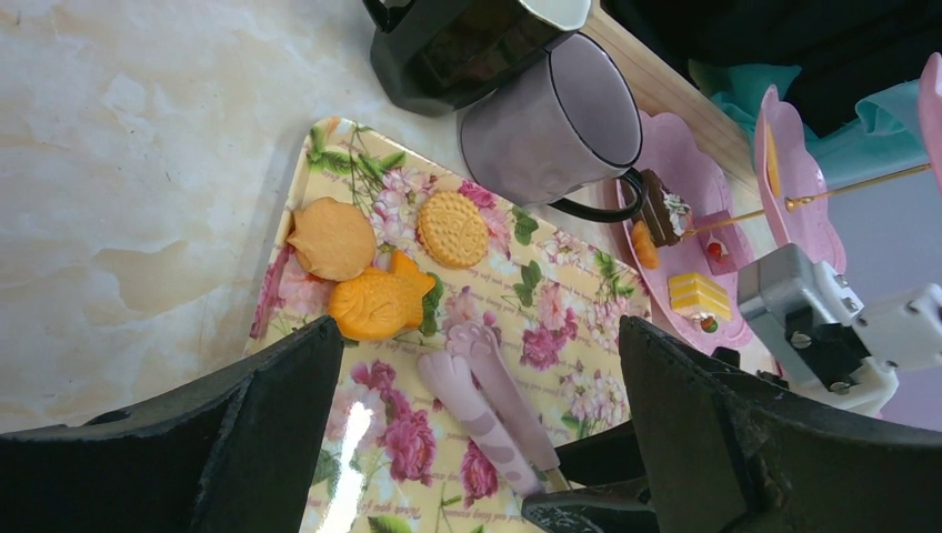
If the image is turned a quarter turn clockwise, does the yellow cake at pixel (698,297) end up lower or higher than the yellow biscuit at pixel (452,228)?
lower

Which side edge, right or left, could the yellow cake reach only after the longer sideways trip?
left

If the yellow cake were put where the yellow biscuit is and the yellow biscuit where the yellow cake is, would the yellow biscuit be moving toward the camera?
no

